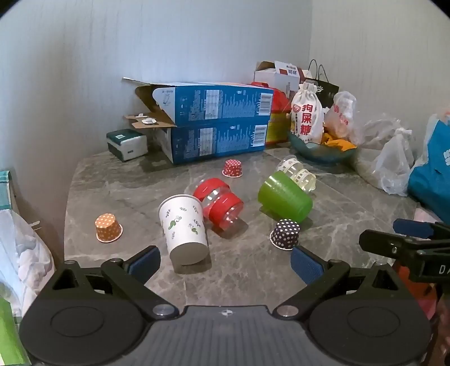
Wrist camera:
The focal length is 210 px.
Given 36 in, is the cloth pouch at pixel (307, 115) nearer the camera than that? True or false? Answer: True.
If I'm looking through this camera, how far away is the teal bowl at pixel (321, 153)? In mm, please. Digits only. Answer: 557
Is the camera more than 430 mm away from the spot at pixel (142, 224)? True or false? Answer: False.
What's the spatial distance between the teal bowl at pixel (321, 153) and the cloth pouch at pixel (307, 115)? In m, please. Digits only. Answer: 0.120
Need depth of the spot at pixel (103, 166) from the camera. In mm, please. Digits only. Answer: 520
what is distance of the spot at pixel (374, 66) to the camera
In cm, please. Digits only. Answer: 62.4
